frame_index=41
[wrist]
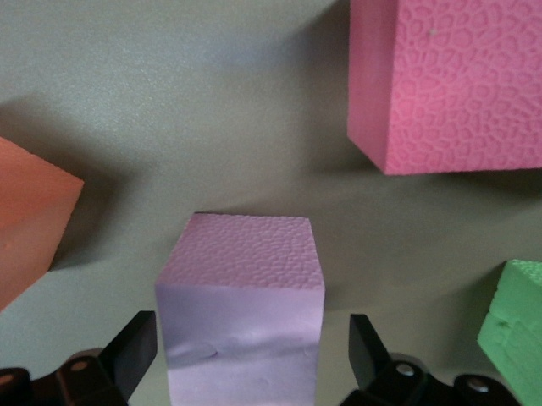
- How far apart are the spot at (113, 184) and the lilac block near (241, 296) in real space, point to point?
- 3.7 inches
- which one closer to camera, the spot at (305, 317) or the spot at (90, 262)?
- the spot at (305, 317)
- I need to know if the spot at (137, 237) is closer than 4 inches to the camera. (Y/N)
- N
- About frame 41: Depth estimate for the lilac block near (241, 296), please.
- 4.3 inches
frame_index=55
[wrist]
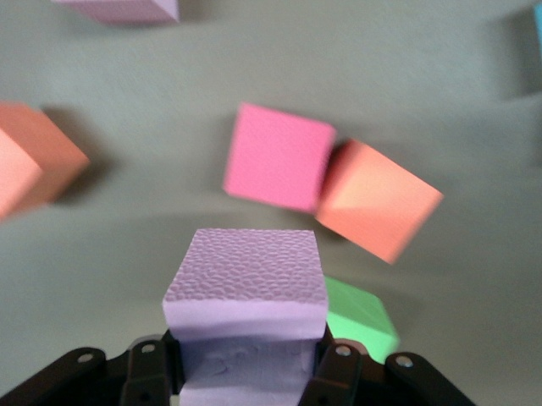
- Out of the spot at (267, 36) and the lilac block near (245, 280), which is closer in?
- the lilac block near (245, 280)
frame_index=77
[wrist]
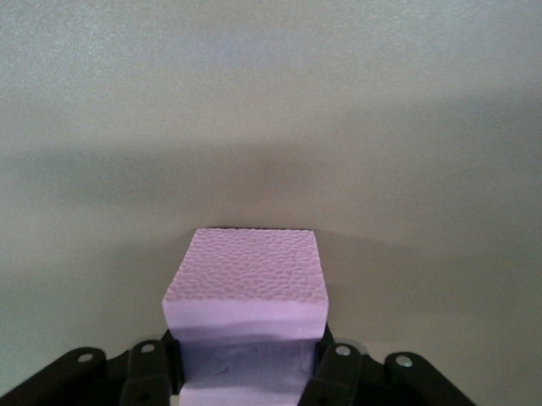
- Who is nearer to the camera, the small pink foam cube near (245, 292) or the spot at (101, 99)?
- the small pink foam cube near (245, 292)
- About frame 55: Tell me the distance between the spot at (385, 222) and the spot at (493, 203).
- 5.0 inches
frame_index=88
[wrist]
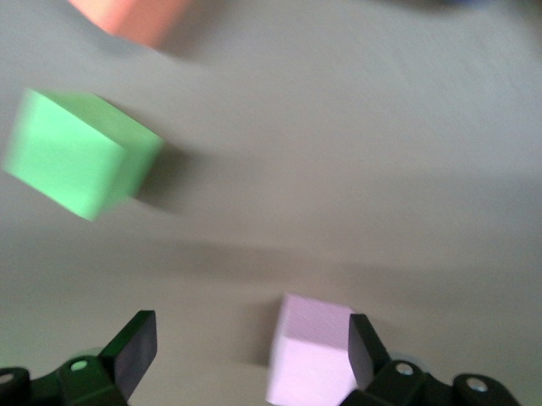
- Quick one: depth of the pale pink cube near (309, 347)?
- 9.5 inches
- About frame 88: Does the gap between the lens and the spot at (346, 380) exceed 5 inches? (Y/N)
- Y
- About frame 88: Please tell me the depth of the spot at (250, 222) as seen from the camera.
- 10.7 inches
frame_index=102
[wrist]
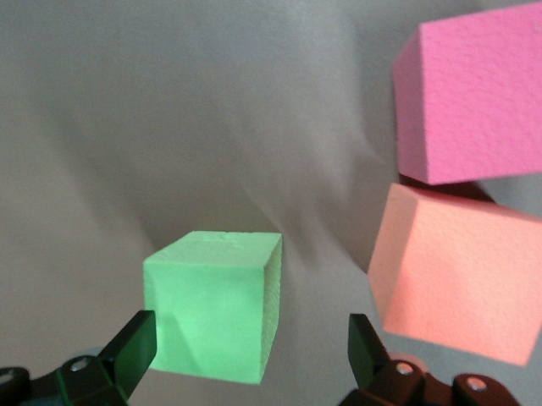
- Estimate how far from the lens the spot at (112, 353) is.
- 4.5 inches
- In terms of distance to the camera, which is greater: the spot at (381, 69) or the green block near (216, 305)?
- the spot at (381, 69)
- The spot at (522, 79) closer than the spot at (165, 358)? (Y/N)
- Y
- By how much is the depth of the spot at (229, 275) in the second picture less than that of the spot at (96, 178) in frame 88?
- 3.0 inches
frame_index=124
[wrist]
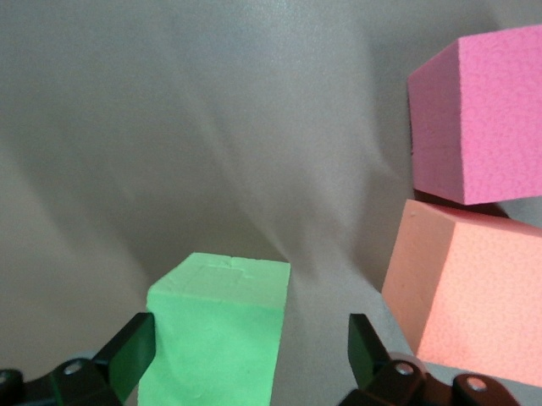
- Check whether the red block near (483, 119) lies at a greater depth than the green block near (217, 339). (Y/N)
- N
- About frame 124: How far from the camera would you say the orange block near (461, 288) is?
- 4.9 inches
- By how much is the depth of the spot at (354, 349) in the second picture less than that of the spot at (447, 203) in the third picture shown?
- 1.8 inches
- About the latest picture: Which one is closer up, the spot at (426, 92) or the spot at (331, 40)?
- the spot at (426, 92)
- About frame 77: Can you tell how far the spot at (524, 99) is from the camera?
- 5.6 inches
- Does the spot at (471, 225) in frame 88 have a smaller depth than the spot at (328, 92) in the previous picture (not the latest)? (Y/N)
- N
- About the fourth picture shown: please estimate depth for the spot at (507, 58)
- 8.8 inches
